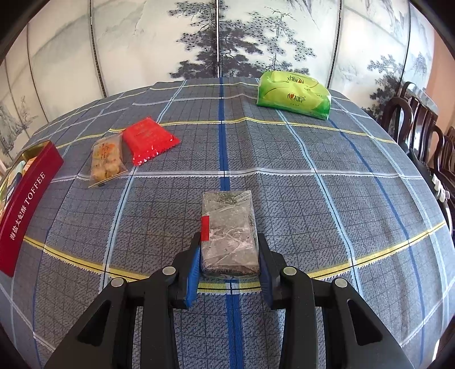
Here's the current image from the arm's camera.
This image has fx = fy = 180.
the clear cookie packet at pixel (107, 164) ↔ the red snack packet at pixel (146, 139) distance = 0.060 m
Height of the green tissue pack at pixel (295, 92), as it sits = 0.060 m
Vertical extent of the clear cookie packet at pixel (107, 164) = 0.019 m
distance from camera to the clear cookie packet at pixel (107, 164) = 0.166 m
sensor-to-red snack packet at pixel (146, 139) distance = 0.199 m
